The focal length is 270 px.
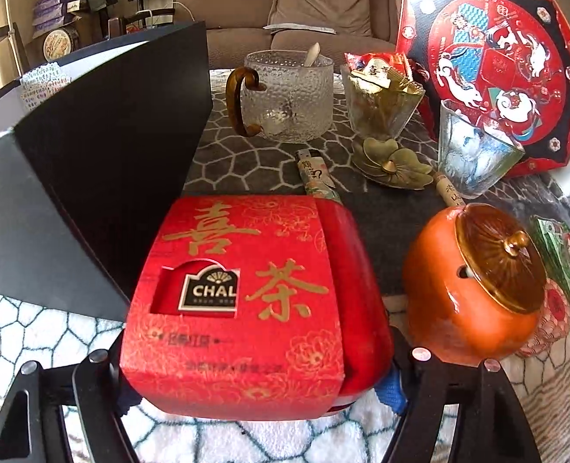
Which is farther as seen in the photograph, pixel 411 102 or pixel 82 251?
pixel 411 102

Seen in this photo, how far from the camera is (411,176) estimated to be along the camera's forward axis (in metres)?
0.229

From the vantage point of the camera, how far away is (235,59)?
0.768m

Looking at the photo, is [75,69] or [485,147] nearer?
[485,147]

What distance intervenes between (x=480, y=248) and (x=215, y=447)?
14.4 cm

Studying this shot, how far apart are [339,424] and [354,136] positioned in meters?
0.260

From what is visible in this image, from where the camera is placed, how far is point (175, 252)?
70 millimetres

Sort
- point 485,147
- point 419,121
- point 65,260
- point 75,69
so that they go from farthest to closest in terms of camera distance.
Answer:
point 419,121, point 75,69, point 485,147, point 65,260

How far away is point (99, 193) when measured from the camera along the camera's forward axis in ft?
0.267

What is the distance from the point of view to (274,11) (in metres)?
0.958

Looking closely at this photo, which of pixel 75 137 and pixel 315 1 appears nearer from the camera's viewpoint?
pixel 75 137

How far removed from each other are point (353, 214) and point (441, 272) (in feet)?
0.316

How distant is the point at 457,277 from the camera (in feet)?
0.308

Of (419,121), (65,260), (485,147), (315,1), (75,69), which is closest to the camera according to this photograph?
(65,260)

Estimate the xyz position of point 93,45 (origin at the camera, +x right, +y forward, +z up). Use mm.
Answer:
(-224, 204, 226)

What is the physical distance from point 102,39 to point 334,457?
1933 mm

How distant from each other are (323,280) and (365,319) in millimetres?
15

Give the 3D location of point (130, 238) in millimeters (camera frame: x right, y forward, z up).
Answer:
(-70, 109, -3)

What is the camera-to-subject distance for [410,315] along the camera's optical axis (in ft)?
0.402

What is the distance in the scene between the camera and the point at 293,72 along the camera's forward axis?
0.204 m

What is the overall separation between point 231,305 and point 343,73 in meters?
0.263

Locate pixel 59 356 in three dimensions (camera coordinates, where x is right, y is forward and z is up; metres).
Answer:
(-0.126, 0.100, -0.072)

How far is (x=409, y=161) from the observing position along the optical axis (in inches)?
9.48
